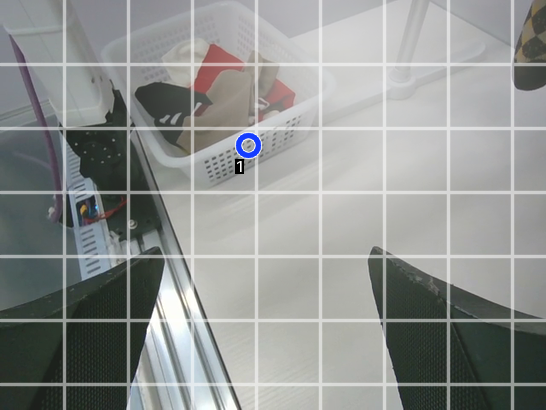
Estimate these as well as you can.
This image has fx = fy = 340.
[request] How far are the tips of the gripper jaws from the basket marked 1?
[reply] Around 13 in to the basket marked 1.
